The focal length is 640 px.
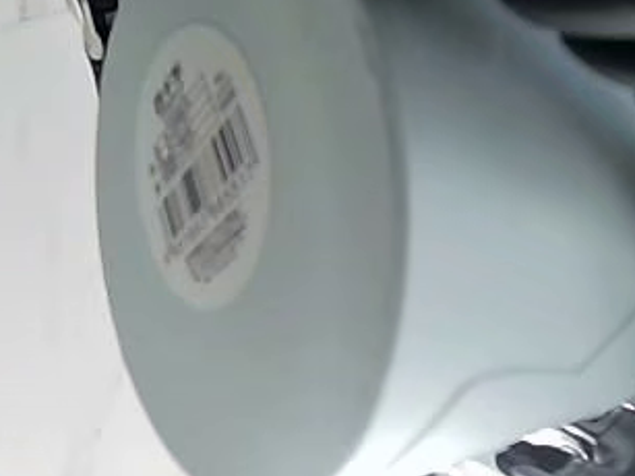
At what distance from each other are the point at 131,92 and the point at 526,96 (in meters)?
0.057

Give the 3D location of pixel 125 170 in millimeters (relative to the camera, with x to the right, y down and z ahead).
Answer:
(-30, -10, 99)

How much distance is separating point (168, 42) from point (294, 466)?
57 millimetres

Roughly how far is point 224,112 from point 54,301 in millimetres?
664

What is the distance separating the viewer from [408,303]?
0.199 feet

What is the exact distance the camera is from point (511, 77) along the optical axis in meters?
0.070

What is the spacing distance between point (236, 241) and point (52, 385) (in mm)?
646

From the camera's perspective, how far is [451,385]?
0.067 meters

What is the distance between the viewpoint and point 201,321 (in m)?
0.086

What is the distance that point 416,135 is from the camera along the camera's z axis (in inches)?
2.40

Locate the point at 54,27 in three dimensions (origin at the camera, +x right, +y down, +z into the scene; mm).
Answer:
(-284, -227, 695)

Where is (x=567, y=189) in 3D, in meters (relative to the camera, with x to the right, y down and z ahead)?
(0.028, -0.005, 0.073)

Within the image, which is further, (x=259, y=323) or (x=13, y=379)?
(x=13, y=379)

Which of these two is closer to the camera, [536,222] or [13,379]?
[536,222]

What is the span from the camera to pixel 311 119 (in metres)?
0.067

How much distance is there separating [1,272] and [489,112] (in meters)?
0.677

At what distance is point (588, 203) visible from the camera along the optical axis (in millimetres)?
75

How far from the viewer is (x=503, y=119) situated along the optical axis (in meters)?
0.068

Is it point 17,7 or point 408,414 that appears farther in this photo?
point 17,7

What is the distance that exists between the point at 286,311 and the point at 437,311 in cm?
1.8

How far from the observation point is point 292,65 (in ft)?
0.224
